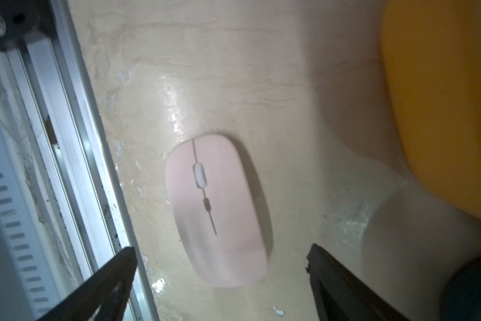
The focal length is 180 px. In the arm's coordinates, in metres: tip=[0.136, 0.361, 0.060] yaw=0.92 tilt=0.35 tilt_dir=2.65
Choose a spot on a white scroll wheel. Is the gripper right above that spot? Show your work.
White scroll wheel: pixel (198, 166)
Spot straight below the gripper: (225, 228)
Error right in the picture ~ -0.019 m
Error up in the picture ~ 0.042 m
Picture right, in the arm's axes = (cos(yaw), sin(yaw)) = (cos(0.92), sin(0.92)) = (0.606, 0.796)
Picture up, in the arm's axes = (-sin(yaw), cos(yaw)) = (-0.796, 0.606)
Move = error right * picture right + error up * picture up = -0.019 * (0.606, 0.796) + 0.042 * (-0.796, 0.606) = (-0.045, 0.010) m
Goal = tip + move = (0.136, 0.361) + (-0.045, 0.010) = (0.091, 0.371) m
Length of the move = sqrt((-0.045)**2 + 0.010**2) = 0.046 m
Lined up (within 0.02 m)? 0.046 >= 0.02, so no
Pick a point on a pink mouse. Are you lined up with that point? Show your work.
Pink mouse: pixel (209, 195)
Spot straight below the gripper: (225, 228)
Error right in the picture ~ -0.012 m
Error up in the picture ~ 0.022 m
Picture right, in the arm's axes = (cos(yaw), sin(yaw)) = (cos(0.92), sin(0.92)) = (0.606, 0.796)
Picture up, in the arm's axes = (-sin(yaw), cos(yaw)) = (-0.796, 0.606)
Move = error right * picture right + error up * picture up = -0.012 * (0.606, 0.796) + 0.022 * (-0.796, 0.606) = (-0.025, 0.004) m
Goal = tip + move = (0.136, 0.361) + (-0.025, 0.004) = (0.111, 0.365) m
Length of the move = sqrt((-0.025)**2 + 0.004**2) = 0.025 m
Lined up (within 0.02 m)? 0.025 >= 0.02, so no
